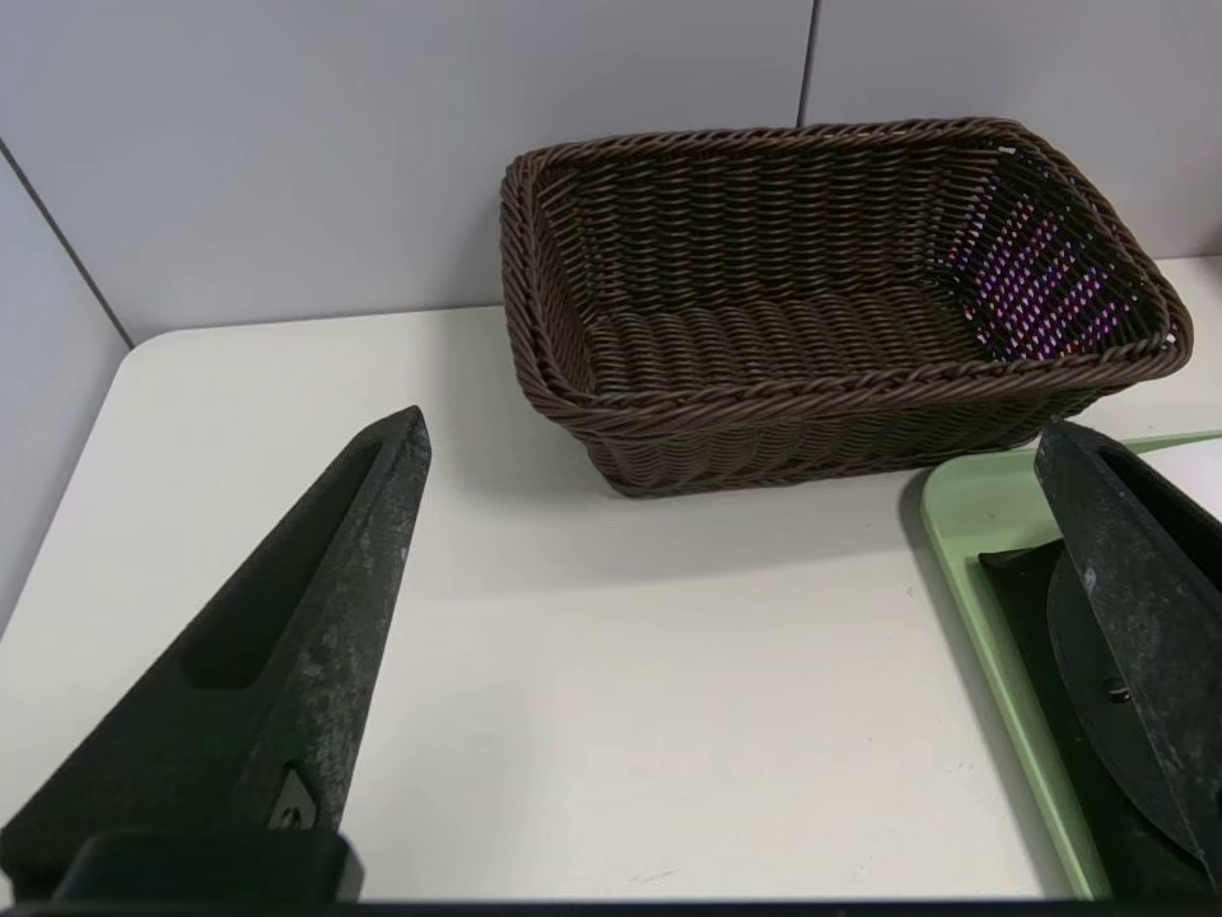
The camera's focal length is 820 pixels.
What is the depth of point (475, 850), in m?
0.307
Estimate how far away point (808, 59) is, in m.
0.422
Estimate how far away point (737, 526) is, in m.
0.406
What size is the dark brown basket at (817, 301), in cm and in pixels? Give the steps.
Actual span ~ 29.6 cm
Edges: (510, 328), (1155, 268)
Span in the image = sqrt((1155 - 510)**2 + (328 - 268)**2) = 648 px
